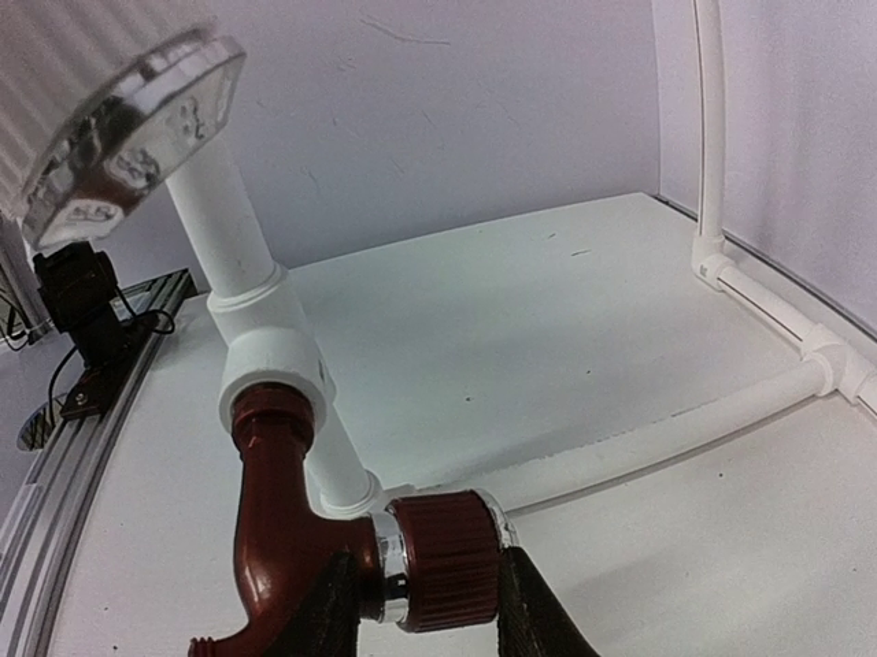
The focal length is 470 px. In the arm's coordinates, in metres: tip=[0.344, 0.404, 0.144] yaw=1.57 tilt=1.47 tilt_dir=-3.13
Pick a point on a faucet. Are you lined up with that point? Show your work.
Faucet: pixel (274, 541)
Going straight down, the gripper lands at: (445, 587)
Error right in the picture ≈ -0.041 m
Error up in the picture ≈ 0.009 m
Picture right, in the arm's axes = (cos(yaw), sin(yaw)) = (cos(1.57), sin(1.57)) = (0.001, 1.000)
Picture up, in the arm's axes = (-sin(yaw), cos(yaw)) = (-1.000, 0.001)
Move = error right × picture right + error up × picture up = -0.041 × (0.001, 1.000) + 0.009 × (-1.000, 0.001) = (-0.009, -0.041) m
New position = tip + move = (0.344, 0.404) + (-0.009, -0.041) = (0.335, 0.363) m
Distance to move = √((-0.009)² + (-0.041)²) = 0.042 m
Lined up (within 0.02 m)? 0.042 ≥ 0.02, so no
